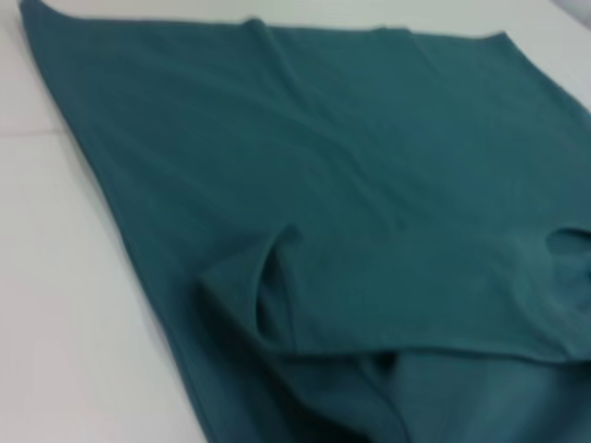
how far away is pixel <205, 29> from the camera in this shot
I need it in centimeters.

About 45.4cm.

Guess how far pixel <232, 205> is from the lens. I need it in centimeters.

About 32.0cm.

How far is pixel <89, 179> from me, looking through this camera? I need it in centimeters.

About 30.2cm.

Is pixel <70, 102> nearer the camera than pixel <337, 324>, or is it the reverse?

Pixel <337, 324>.

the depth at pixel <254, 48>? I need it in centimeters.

About 45.7cm.

